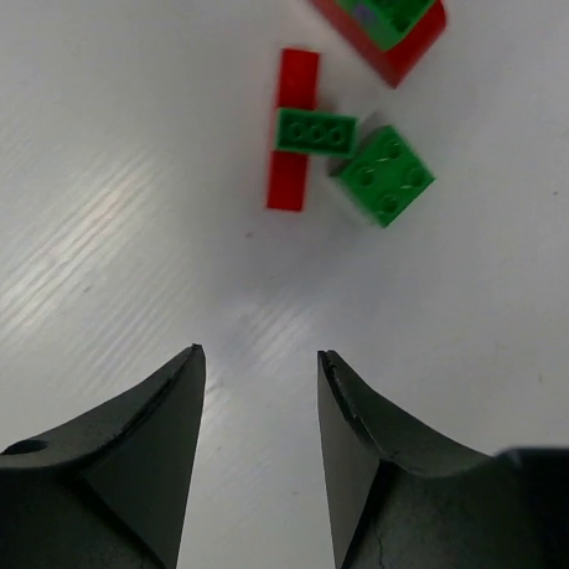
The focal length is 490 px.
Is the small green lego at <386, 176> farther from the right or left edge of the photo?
Left.
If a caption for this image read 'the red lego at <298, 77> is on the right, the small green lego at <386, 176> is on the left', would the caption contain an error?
Yes.
